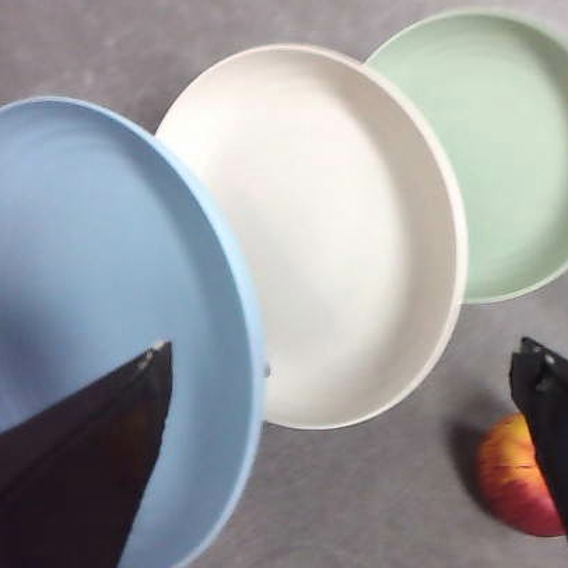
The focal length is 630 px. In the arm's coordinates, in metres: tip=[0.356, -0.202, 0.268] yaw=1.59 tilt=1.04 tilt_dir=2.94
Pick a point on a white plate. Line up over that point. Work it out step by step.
White plate: pixel (329, 176)
Where the gripper would land: (219, 509)
Offset right in the image ≈ 0.038 m
Offset up in the image ≈ 0.168 m
Image right, in the arm's axes = (cos(yaw), sin(yaw)) = (cos(1.59), sin(1.59)) = (-0.019, 1.000)
Image up, in the arm's axes = (-sin(yaw), cos(yaw)) = (-1.000, -0.019)
Move = offset right × image right + offset up × image up = 0.038 × (-0.019, 1.000) + 0.168 × (-1.000, -0.019) = (-0.169, 0.035) m
Goal = tip + move = (0.356, -0.202) + (-0.169, 0.035) = (0.187, -0.167) m
Distance to move = √((-0.169)² + 0.035²) = 0.173 m
Already lined up (within 0.02 m)? 0.173 ≥ 0.02, so no
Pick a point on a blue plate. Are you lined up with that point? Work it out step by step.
Blue plate: pixel (74, 249)
Where the gripper would land: (219, 509)
Offset right in the image ≈ -0.075 m
Offset up in the image ≈ 0.108 m
Image right, in the arm's axes = (cos(yaw), sin(yaw)) = (cos(1.59), sin(1.59)) = (-0.019, 1.000)
Image up, in the arm's axes = (-sin(yaw), cos(yaw)) = (-1.000, -0.019)
Move = offset right × image right + offset up × image up = -0.075 × (-0.019, 1.000) + 0.108 × (-1.000, -0.019) = (-0.107, -0.077) m
Goal = tip + move = (0.356, -0.202) + (-0.107, -0.077) = (0.249, -0.279) m
Distance to move = √((-0.107)² + (-0.077)²) = 0.132 m
Lined up (within 0.02 m)? 0.132 ≥ 0.02, so no
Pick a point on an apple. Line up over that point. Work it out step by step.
Apple: pixel (509, 477)
Where the gripper would land: (219, 509)
Offset right in the image ≈ 0.183 m
Offset up in the image ≈ 0.051 m
Image right, in the arm's axes = (cos(yaw), sin(yaw)) = (cos(1.59), sin(1.59)) = (-0.019, 1.000)
Image up, in the arm's axes = (-sin(yaw), cos(yaw)) = (-1.000, -0.019)
Move = offset right × image right + offset up × image up = 0.183 × (-0.019, 1.000) + 0.051 × (-1.000, -0.019) = (-0.054, 0.182) m
Goal = tip + move = (0.356, -0.202) + (-0.054, 0.182) = (0.302, -0.020) m
Distance to move = √((-0.054)² + 0.182²) = 0.190 m
Already lined up (within 0.02 m)? 0.190 ≥ 0.02, so no
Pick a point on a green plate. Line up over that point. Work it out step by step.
Green plate: pixel (522, 114)
Where the gripper would land: (219, 509)
Offset right in the image ≈ 0.174 m
Offset up in the image ≈ 0.264 m
Image right, in the arm's axes = (cos(yaw), sin(yaw)) = (cos(1.59), sin(1.59)) = (-0.019, 1.000)
Image up, in the arm's axes = (-sin(yaw), cos(yaw)) = (-1.000, -0.019)
Move = offset right × image right + offset up × image up = 0.174 × (-0.019, 1.000) + 0.264 × (-1.000, -0.019) = (-0.267, 0.169) m
Goal = tip + move = (0.356, -0.202) + (-0.267, 0.169) = (0.089, -0.033) m
Distance to move = √((-0.267)² + 0.169²) = 0.316 m
Already lined up (within 0.02 m)? 0.316 ≥ 0.02, so no
